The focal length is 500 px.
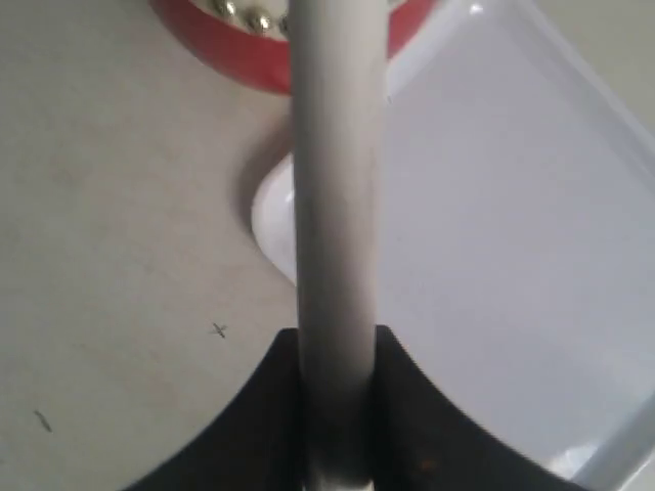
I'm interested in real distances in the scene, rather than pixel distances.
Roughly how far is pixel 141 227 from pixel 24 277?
66 millimetres

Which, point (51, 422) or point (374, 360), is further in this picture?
point (51, 422)

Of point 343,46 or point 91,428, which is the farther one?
point 91,428

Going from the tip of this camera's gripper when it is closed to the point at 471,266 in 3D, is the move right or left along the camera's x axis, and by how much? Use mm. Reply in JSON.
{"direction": "right", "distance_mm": 80}

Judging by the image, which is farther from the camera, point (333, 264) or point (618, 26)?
point (618, 26)

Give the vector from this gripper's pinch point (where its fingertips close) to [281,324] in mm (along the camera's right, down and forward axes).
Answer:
(-26, 21, 159)

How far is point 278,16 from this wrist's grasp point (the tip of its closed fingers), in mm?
114

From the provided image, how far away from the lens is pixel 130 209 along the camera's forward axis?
10.57 inches

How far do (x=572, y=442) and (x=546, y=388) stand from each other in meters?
0.036

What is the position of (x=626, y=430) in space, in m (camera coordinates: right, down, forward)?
(0.175, 0.119, 0.296)

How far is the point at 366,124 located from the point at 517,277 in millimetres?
246

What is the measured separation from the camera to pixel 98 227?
26.8 cm

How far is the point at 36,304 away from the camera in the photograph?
0.885 feet

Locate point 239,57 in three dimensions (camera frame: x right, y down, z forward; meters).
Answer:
(-0.033, -0.064, 0.191)

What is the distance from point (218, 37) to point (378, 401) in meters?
0.143

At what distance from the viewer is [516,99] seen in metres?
0.278

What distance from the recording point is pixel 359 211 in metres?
0.071

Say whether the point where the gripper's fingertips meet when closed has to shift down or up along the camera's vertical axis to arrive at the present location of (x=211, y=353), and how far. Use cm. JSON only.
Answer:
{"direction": "down", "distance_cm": 3.6}

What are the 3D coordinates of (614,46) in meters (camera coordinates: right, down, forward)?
(0.165, -0.103, 0.292)

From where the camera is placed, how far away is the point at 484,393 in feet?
0.949

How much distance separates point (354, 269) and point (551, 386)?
0.264 m

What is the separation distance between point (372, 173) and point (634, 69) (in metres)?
0.294

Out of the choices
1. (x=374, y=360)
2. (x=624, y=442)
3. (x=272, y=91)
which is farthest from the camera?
(x=624, y=442)

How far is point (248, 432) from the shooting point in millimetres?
76

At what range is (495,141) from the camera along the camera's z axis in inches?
10.95

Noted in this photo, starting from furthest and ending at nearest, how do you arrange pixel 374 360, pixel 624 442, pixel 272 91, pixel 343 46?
1. pixel 624 442
2. pixel 272 91
3. pixel 374 360
4. pixel 343 46

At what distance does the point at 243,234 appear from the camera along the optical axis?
27.4cm
